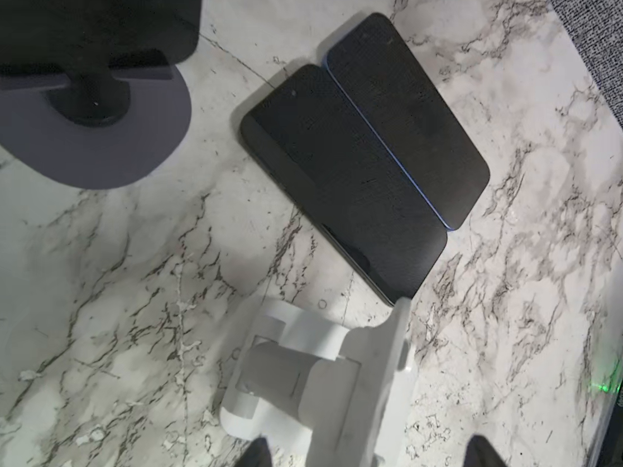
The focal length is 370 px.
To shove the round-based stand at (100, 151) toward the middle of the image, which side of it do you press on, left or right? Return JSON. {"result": "left"}
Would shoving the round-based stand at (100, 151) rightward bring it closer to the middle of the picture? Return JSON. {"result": "yes"}
